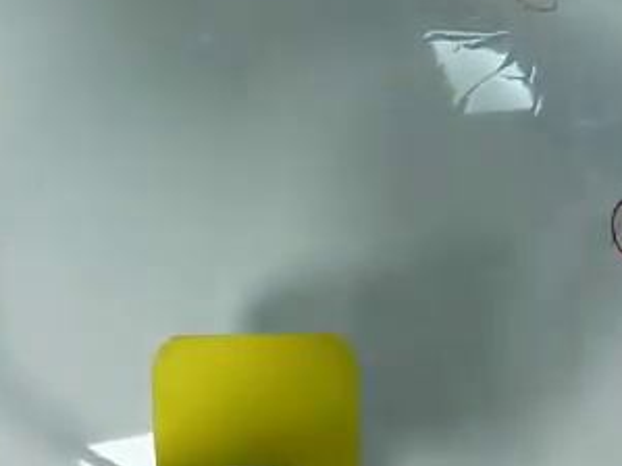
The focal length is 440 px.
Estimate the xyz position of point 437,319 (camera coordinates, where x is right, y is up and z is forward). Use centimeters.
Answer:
(5.3, -3.4, 17.3)

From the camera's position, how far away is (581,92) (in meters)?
0.21

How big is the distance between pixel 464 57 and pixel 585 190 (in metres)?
0.09

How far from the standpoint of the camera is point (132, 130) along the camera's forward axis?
0.19m

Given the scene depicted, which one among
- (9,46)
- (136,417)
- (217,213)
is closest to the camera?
(136,417)

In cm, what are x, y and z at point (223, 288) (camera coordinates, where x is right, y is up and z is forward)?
(-3.4, -2.2, 17.0)

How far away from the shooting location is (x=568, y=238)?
0.618 ft

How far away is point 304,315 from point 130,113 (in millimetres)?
124

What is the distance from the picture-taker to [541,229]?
188mm

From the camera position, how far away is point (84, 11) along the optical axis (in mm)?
210

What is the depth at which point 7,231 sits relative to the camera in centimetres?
17.1

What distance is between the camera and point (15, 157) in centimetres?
18.2

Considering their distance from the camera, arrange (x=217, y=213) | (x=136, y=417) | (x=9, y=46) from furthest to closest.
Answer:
1. (x=9, y=46)
2. (x=217, y=213)
3. (x=136, y=417)

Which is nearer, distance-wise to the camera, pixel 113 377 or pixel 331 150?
pixel 113 377

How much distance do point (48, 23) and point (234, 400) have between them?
245mm

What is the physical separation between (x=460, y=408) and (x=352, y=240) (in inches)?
3.26

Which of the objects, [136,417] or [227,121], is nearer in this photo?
[136,417]

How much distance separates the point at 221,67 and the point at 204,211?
0.07m

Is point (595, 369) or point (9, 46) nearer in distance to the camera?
point (595, 369)

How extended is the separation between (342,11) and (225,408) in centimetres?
20.5

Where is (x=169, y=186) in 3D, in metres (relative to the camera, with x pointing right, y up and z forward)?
(-0.060, 0.021, 0.181)

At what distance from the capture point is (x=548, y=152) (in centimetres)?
20.0

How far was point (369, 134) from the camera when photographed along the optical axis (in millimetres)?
194
